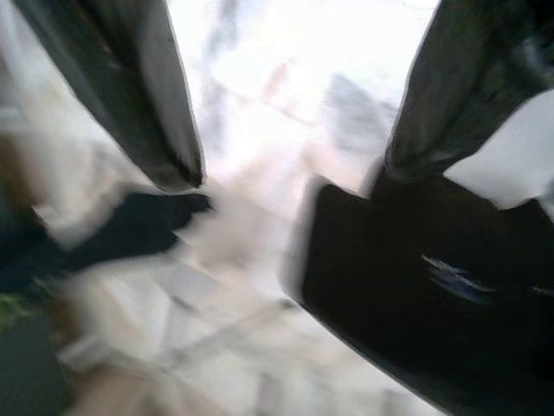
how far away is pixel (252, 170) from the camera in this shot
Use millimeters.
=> 961 millimeters
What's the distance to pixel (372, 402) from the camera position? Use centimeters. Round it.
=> 98 centimeters
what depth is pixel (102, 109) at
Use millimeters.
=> 69 millimeters
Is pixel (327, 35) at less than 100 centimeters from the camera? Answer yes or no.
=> Yes
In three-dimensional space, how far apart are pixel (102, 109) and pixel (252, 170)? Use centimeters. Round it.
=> 90 centimeters
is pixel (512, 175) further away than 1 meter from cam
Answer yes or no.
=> No
